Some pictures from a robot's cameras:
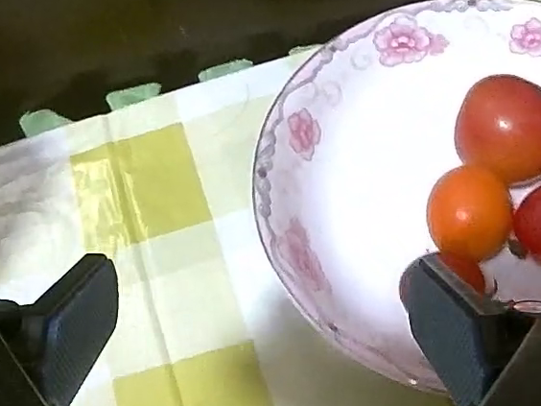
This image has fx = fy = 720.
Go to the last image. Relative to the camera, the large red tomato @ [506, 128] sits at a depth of 25.3 centimetres.
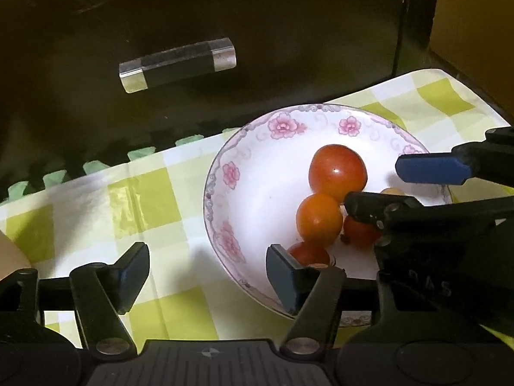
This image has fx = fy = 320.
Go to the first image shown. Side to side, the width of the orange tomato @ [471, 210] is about 3.1 centimetres.
